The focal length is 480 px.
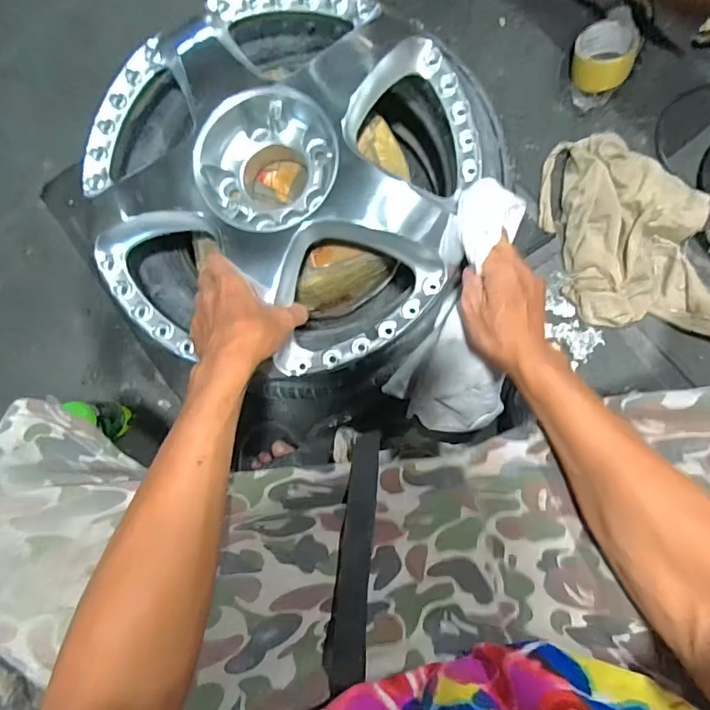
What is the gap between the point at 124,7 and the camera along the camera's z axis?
83.4 centimetres

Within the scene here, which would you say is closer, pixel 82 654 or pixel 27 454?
pixel 82 654

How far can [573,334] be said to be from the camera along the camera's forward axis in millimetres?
706

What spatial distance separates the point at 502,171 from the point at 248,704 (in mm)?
582

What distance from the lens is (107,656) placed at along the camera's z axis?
0.858ft

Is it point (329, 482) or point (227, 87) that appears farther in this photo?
point (227, 87)

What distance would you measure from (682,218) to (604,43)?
29.0 cm

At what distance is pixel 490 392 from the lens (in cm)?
59.1

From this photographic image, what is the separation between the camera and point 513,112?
29.84 inches

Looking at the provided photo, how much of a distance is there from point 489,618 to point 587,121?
2.427 ft

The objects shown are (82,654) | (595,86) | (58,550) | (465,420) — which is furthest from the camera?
(595,86)

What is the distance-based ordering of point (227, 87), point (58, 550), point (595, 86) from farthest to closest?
point (595, 86) → point (227, 87) → point (58, 550)

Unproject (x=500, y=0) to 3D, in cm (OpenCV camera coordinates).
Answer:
(23.5, -57.2, 78.6)

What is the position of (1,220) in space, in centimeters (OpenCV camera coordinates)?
(-60.8, -23.2, 82.8)

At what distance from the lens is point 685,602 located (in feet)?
0.983

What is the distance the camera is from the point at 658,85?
0.722 m

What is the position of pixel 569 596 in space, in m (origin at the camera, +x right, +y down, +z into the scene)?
(0.160, 0.180, 0.360)

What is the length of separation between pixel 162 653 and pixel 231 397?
0.170 meters

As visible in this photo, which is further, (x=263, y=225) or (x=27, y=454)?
(x=263, y=225)

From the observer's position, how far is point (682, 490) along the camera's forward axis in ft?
1.087

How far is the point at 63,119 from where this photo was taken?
0.806 meters

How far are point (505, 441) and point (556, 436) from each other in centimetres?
5.0

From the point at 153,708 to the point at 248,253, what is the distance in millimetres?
386
